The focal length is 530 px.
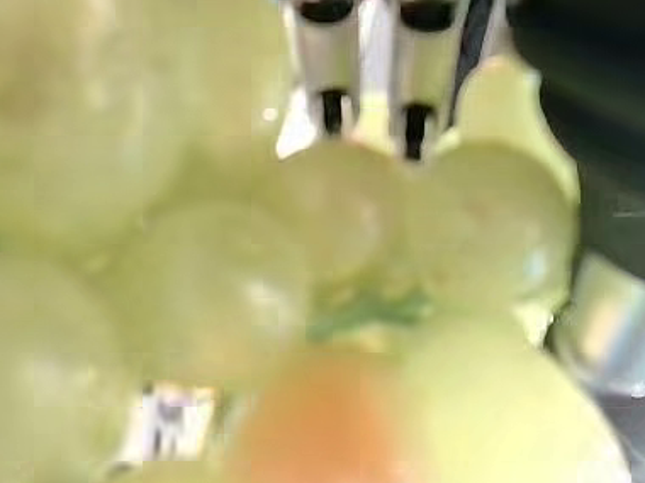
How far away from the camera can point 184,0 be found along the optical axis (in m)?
0.065

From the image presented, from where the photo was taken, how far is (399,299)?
82mm

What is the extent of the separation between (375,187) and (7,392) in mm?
48

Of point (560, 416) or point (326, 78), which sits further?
point (326, 78)

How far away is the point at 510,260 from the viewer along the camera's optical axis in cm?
7.1

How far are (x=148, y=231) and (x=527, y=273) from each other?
0.049 metres

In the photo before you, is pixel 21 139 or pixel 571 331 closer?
pixel 21 139

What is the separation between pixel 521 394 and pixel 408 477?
21mm

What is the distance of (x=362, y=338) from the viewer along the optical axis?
86mm

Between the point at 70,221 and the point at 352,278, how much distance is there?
0.117 ft

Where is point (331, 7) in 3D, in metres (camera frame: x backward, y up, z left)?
(-0.120, 0.052, -0.002)

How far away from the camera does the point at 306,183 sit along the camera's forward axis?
0.236ft

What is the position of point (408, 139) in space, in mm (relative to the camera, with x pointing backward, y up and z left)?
(-141, 27, -23)

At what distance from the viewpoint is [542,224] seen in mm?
70

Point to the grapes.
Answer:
[173, 302]

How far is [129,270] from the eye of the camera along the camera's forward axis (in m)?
0.064

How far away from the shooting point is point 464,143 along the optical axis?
0.253 feet
